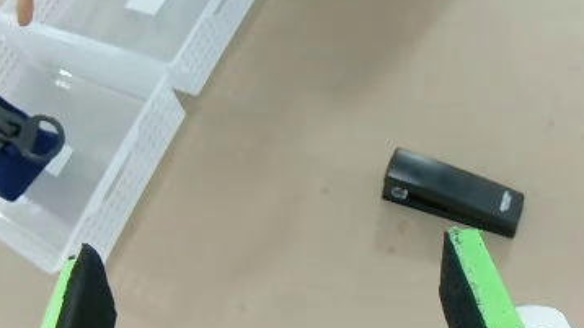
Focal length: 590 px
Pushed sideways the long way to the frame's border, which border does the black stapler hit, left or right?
left
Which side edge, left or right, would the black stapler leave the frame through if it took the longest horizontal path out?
left
